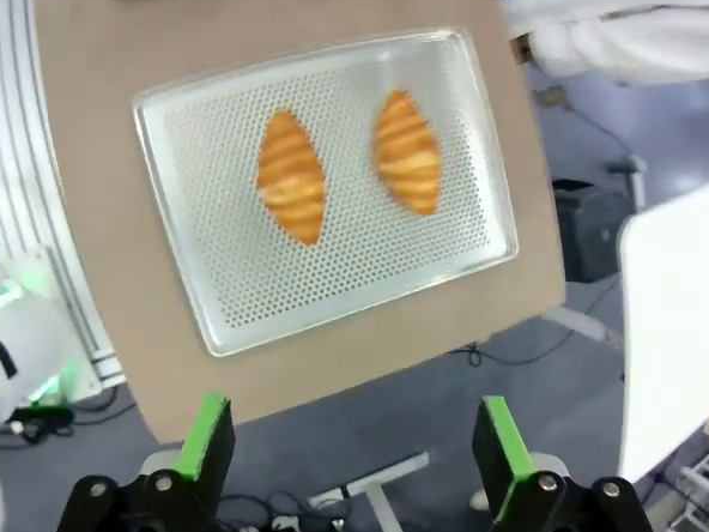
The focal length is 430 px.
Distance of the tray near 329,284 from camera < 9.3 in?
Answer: no
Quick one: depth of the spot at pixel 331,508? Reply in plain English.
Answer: Close to 62.1 in.
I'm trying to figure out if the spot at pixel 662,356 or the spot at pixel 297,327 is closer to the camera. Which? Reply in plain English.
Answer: Looks like the spot at pixel 297,327.
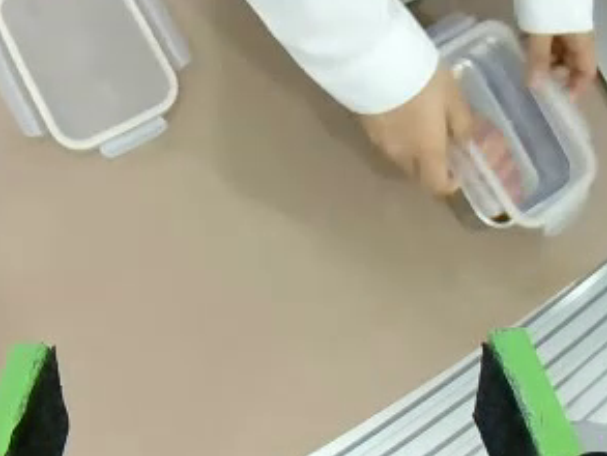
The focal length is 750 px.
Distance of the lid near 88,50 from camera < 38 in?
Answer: yes
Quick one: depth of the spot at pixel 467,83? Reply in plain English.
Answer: Close to 30.4 in.
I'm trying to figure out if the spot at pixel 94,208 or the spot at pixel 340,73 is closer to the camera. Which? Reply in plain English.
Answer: Looks like the spot at pixel 340,73.
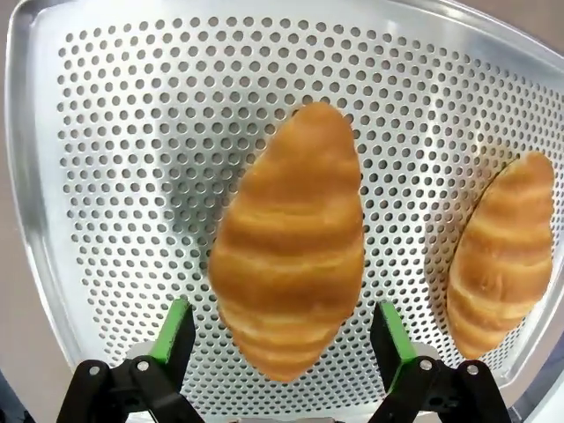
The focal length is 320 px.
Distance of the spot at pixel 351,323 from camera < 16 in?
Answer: yes
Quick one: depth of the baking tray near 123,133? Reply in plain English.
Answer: Close to 5.2 in.
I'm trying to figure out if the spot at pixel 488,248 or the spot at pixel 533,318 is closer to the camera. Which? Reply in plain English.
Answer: Looks like the spot at pixel 488,248.
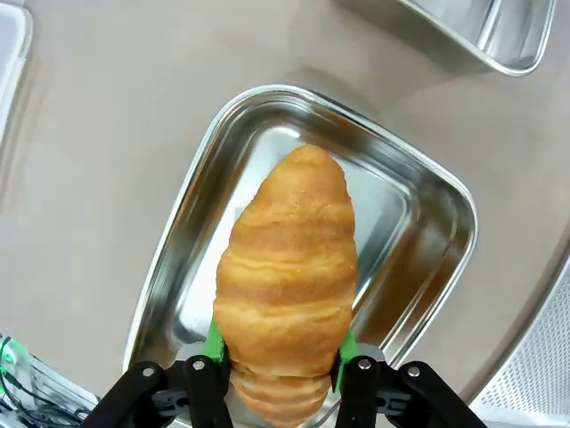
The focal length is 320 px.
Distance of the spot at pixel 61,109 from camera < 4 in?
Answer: no
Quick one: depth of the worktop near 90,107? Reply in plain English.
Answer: Close to 6.5 in.
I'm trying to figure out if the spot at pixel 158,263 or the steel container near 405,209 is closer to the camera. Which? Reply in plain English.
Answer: Looks like the spot at pixel 158,263.
